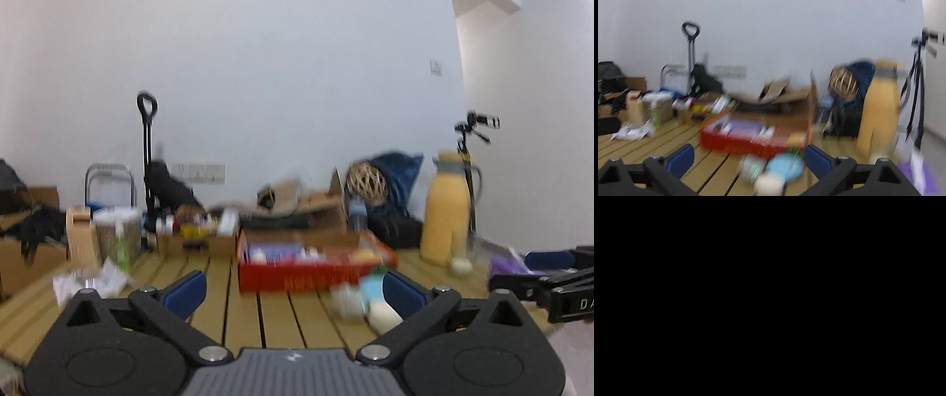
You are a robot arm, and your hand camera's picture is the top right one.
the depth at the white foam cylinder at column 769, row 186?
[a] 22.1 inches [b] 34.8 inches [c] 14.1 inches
c
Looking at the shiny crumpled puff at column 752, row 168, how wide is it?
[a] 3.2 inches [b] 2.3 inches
b
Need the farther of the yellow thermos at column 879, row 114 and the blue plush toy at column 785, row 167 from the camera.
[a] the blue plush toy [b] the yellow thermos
b
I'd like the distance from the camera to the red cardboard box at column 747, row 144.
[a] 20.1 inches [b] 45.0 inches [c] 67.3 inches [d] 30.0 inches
a
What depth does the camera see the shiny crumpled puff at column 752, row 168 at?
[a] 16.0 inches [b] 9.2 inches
a
